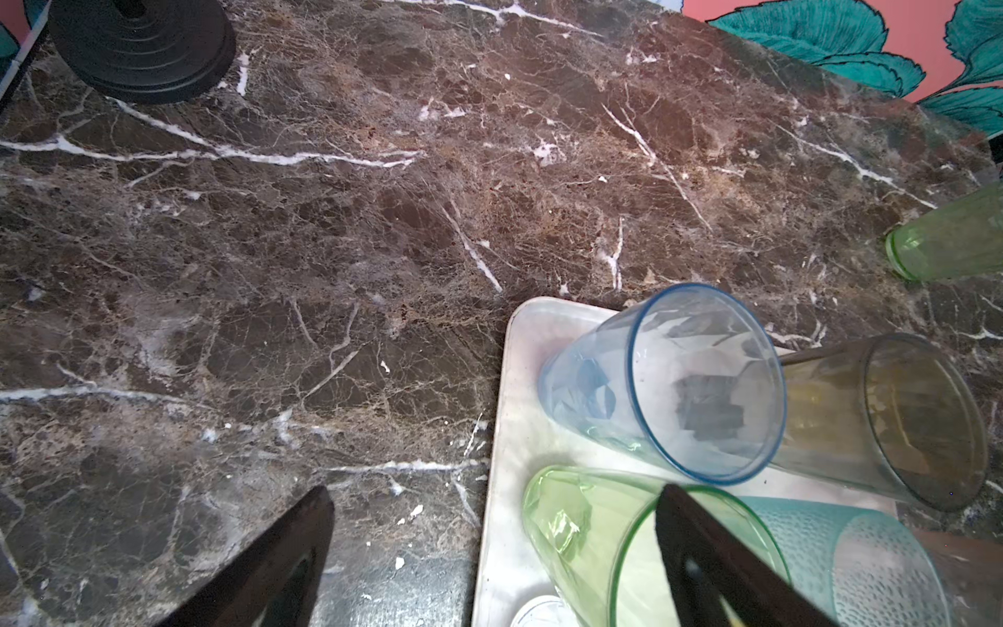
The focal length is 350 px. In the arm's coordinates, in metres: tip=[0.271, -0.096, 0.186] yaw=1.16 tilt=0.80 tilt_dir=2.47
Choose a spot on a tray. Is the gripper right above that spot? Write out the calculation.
Tray: pixel (502, 414)
Spot straight below the gripper: (432, 449)
Gap right in the picture ~ 0.052 m
Gap up in the picture ~ 0.024 m
Picture right, in the arm's axes = (cos(yaw), sin(yaw)) = (cos(1.16), sin(1.16)) = (0.399, 0.917)
Picture up, in the arm's axes = (-sin(yaw), cos(yaw)) = (-0.917, 0.399)
Move = gap right * picture right + gap up * picture up = 0.052 * (0.399, 0.917) + 0.024 * (-0.917, 0.399) = (-0.001, 0.057) m
New position = tip + move = (0.271, -0.096) + (-0.001, 0.057) = (0.270, -0.039) m
Length of the move = sqrt((-0.001)**2 + 0.057**2) = 0.057 m
Lined up (within 0.02 m)? 0.057 >= 0.02, so no
